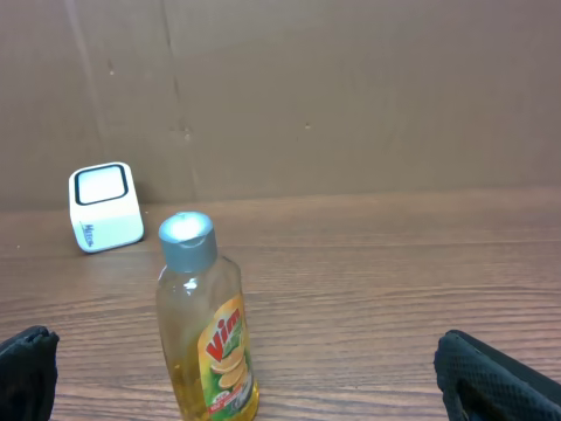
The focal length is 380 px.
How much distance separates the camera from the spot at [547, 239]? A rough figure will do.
I'd say 476 mm.
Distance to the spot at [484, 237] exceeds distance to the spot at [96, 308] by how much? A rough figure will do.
84 mm behind.
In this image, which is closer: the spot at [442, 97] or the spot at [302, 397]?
The spot at [302, 397] sits closer.
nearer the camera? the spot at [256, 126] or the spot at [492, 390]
Going with the spot at [492, 390].
